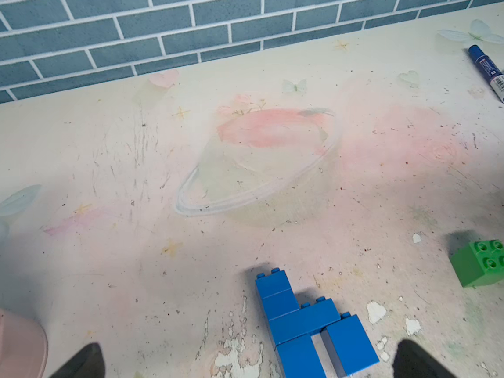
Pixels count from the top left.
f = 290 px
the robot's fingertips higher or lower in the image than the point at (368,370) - higher
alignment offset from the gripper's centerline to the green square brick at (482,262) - right: 0.225m, down: 0.109m
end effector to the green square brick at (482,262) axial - 0.157m
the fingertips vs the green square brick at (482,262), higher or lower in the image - lower
